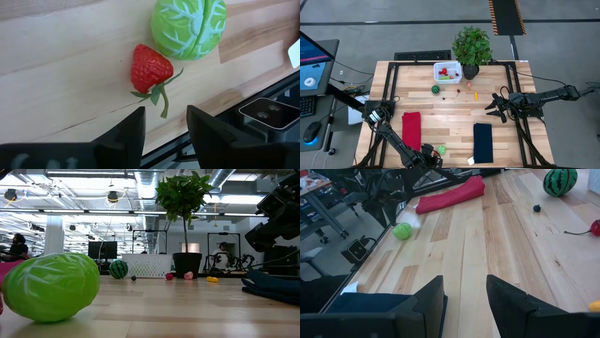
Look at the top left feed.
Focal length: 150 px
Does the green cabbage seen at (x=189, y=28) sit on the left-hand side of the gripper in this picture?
no
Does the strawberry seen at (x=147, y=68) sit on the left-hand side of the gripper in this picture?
yes
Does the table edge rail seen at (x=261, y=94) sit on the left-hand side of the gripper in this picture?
no
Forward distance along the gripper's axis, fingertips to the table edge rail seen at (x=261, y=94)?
approx. 8.4 centimeters
